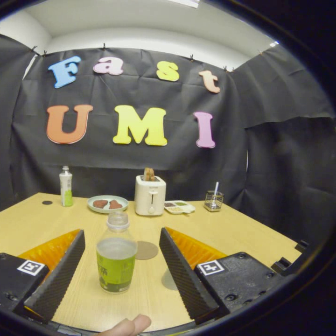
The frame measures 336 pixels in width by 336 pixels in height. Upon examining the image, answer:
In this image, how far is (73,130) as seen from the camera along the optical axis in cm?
75.7

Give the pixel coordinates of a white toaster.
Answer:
(150,195)

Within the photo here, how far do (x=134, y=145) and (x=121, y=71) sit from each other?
666mm

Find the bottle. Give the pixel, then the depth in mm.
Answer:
(116, 253), 151 mm

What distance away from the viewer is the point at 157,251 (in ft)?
1.19

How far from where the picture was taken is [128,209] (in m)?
0.68

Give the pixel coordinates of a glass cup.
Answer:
[213, 200]

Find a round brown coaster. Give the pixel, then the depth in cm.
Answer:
(146,250), 35.7 cm

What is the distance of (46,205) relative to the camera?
19.41 inches

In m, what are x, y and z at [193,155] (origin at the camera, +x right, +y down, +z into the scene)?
(0.179, -0.100, 1.031)

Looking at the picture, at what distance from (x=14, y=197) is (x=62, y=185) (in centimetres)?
48.3

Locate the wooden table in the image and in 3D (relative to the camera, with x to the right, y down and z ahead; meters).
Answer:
(18,228), at (-0.429, 0.220, 0.239)

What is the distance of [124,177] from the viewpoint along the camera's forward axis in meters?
0.87

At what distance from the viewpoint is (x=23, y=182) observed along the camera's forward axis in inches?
24.00

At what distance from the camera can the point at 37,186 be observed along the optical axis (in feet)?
2.20

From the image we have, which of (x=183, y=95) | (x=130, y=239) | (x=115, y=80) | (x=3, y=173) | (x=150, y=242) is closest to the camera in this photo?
(x=130, y=239)

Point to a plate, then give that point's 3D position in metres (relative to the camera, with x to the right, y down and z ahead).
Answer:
(107, 204), at (-0.289, 0.207, 0.677)

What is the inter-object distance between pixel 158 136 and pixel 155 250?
0.76 m

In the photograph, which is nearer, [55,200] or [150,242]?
[150,242]

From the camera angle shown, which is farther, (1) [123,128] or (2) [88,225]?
(1) [123,128]

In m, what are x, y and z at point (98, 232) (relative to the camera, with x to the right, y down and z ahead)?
(-0.211, 0.243, 0.404)

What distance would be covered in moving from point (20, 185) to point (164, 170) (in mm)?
956

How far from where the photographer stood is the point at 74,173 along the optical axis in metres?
0.76
